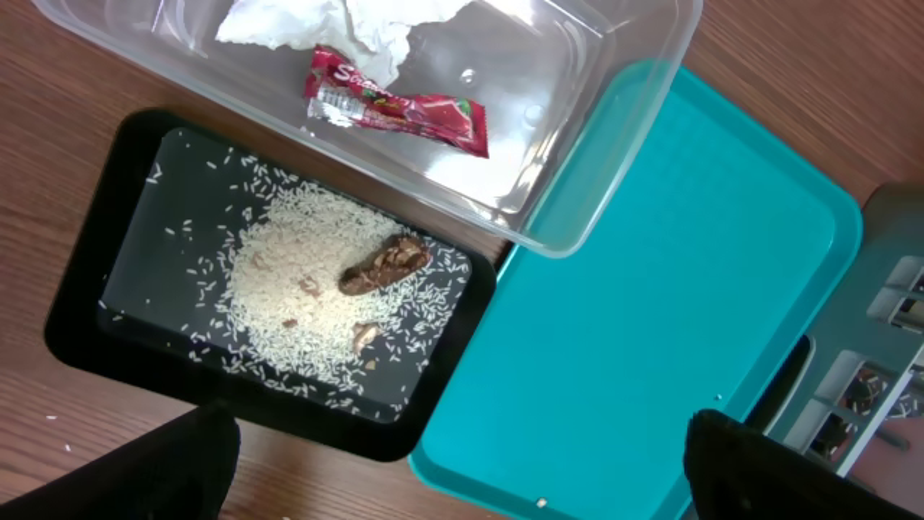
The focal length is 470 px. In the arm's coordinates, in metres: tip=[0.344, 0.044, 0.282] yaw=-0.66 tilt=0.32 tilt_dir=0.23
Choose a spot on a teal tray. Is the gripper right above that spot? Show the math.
Teal tray: at (640, 332)
Spot straight below the gripper: (387, 229)
Gap right in the picture ≈ 0.228 m
Gap up in the picture ≈ -0.101 m
Picture right, in the arm's axes = (cos(yaw), sin(yaw)) = (cos(-0.66), sin(-0.66)) = (0.790, -0.613)
Picture up, in the arm's axes = (-sin(yaw), cos(yaw)) = (0.613, 0.790)
Move = gap right × picture right + gap up × picture up = 0.228 × (0.790, -0.613) + (-0.101) × (0.613, 0.790) = (0.118, -0.220) m
New position = tip + move = (0.344, 0.044) + (0.118, -0.220) = (0.462, -0.176) m
Length of the move = √(0.118² + (-0.220)²) = 0.250 m
Lined up (within 0.02 m)? 0.250 ≥ 0.02, so no
